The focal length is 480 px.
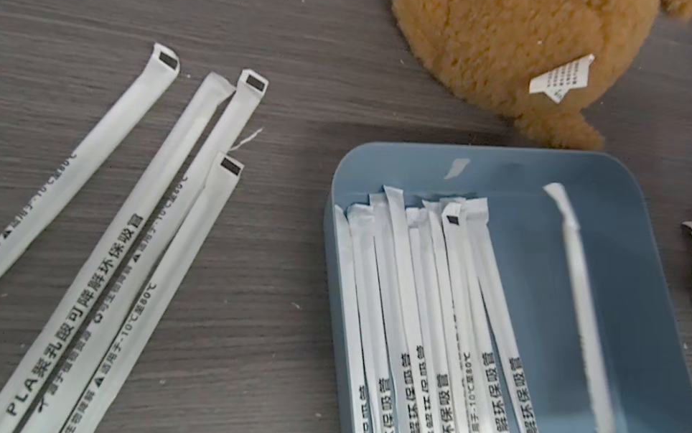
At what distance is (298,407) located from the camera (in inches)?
8.80

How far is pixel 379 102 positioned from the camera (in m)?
0.292

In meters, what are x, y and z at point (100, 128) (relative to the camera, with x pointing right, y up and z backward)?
(-0.119, 0.040, -0.231)

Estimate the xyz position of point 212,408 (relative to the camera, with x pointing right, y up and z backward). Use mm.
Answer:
(-60, -81, -211)

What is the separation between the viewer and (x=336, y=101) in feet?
0.928

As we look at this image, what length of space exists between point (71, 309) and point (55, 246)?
29mm

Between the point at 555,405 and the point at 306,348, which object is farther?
the point at 555,405

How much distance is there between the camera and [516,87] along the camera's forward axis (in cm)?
26.0

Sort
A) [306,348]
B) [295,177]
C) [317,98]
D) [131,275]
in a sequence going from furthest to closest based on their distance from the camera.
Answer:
[317,98]
[295,177]
[306,348]
[131,275]

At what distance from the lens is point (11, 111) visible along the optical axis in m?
0.223

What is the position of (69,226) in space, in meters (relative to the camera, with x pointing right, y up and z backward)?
(-0.127, -0.004, -0.216)

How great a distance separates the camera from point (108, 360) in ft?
0.655

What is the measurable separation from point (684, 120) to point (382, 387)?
12.56 inches

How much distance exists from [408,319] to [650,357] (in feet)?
0.427

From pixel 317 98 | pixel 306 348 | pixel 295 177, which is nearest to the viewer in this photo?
pixel 306 348

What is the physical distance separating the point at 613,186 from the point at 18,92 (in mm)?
318

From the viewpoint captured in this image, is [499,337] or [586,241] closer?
[499,337]

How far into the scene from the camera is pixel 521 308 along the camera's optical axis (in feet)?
0.902

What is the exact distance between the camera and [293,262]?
0.245m

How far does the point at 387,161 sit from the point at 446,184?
4.8 cm

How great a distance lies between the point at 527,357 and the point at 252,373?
14.9 cm

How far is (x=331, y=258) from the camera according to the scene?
9.28 inches

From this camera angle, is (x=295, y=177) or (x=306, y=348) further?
(x=295, y=177)
